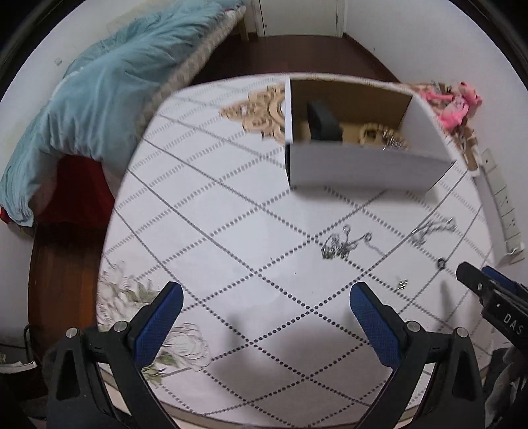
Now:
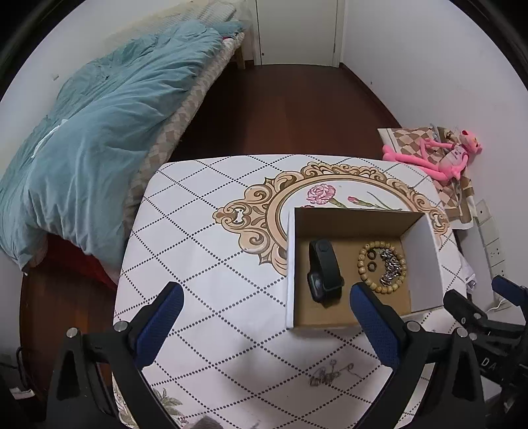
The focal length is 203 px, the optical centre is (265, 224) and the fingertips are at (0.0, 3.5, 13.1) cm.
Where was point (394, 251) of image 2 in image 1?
[394, 135]
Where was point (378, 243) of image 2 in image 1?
[377, 125]
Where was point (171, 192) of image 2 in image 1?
[180, 105]
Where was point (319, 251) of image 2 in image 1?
[316, 105]
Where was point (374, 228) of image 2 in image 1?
[373, 113]
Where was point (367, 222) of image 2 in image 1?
[364, 103]
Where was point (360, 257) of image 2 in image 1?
[360, 130]
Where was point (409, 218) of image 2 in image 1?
[404, 99]
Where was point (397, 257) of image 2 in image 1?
[398, 139]
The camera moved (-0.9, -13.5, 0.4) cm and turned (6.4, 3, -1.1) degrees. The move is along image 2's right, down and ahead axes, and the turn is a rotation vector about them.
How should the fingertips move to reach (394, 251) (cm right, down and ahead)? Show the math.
In image 1: (394, 135)
Lens distortion: too large to triangulate
Depth ≈ 24.0 cm
Right of the camera ≈ 18.0 cm
Down from the camera ≈ 3.8 cm
Offset = (right, down, depth) - fingertips = (18.0, 3.8, 24.0) - (0.0, 3.5, 13.1) = (18.0, 0.3, 10.9) cm
Between the fingers? no
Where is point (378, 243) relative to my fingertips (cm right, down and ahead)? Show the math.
In image 1: (377, 125)
Lens distortion: too large to triangulate
Depth ≈ 24.5 cm
Right of the camera ≈ 15.4 cm
Down from the camera ≈ 2.6 cm
Offset = (right, down, depth) - fingertips = (15.4, 2.6, 24.5) - (0.0, 3.5, 13.1) = (15.4, -0.9, 11.4) cm
Between the fingers? no
